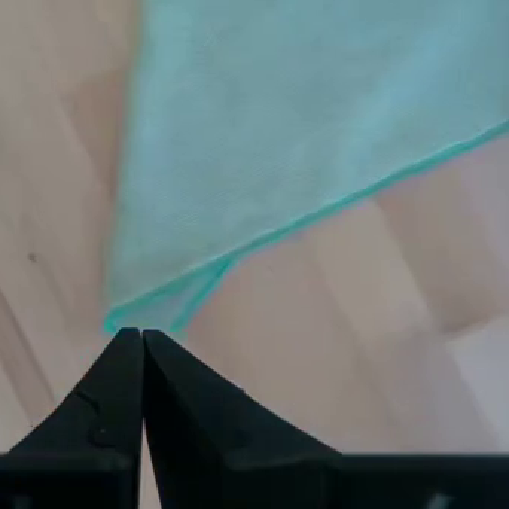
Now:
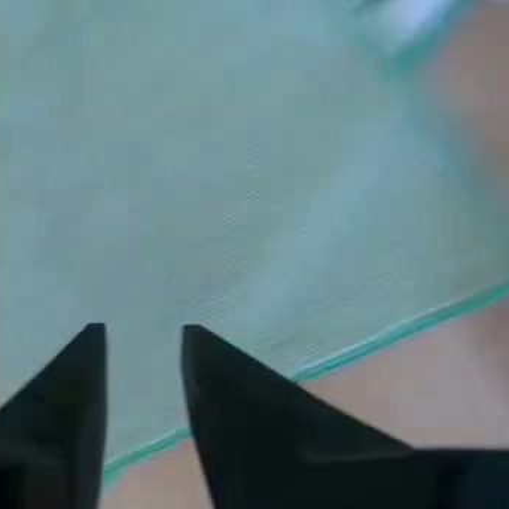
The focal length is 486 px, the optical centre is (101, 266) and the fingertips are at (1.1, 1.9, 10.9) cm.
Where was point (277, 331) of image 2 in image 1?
[392, 130]
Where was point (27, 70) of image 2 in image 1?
out of view
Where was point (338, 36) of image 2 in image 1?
out of view
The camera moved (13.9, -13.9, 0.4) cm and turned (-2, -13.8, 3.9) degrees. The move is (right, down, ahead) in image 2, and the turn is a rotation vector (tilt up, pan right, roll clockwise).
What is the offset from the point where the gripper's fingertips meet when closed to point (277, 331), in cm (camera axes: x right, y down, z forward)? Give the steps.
Same point in image 1: (392, 130)
Lens distortion: small
With the camera's turn undone = (392, 130) rotated by (2, 13.8, -3.9) degrees = (574, 53)
Disparity in x = 574 − 277 = 297 px
Pixels from centre = 574 − 101 = 473 px
Depth = (focal length × move right − pixels from centre × move ahead) / disparity = (486 × 13.9 − 473 × 0.4) / 297 = (6755.4 − 189.2) / 297 = 6566.2 / 297 = 22.1 cm
Right of the camera = (x − centre x) × depth / focal length = (277 − 101) × 22.1 / 486 = 8.0 cm
Down from the camera = (y − centre y) × depth / focal length = (331 − 266) × 22.1 / 486 = 3.0 cm
From the fingertips = (right, down, depth) − fingertips = (8.0, 3.0, 22.1) − (1.1, 1.9, 10.9) = (6.9, 1.1, 11.2) cm
Between the fingers? no
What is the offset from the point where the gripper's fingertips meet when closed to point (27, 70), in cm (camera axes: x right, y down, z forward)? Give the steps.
Same point in image 1: out of view, so can't triangulate
Depth by eye ≈ 25.9 cm
Right of the camera = (x − centre x) × depth / focal length = (27 − 101) × 25.9 / 486 = -3.9 cm
Down from the camera = (y − centre y) × depth / focal length = (70 − 266) × 25.9 / 486 = -10.4 cm
From the fingertips = (right, down, depth) − fingertips = (-3.9, -10.4, 25.9) − (1.1, 1.9, 10.9) = (-5.0, -12.3, 15.0) cm
Between the fingers? no
